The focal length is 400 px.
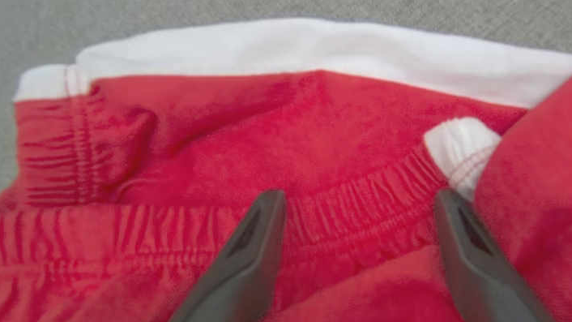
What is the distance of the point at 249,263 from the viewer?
81mm

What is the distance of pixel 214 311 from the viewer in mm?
72

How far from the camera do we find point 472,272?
7.2 cm

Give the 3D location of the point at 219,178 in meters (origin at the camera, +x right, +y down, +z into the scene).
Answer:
(-0.019, 0.005, 0.130)

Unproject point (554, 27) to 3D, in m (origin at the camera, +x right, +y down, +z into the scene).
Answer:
(0.076, -0.039, 0.101)

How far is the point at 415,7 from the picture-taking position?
11.7 cm

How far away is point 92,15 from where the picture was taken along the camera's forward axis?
0.168m

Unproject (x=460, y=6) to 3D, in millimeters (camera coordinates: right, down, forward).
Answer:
(51, -47, 112)

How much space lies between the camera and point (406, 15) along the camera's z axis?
11.7cm

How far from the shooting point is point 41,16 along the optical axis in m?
0.180

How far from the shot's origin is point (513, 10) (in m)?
0.106

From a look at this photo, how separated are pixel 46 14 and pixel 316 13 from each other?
11.6cm

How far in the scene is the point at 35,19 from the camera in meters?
0.181
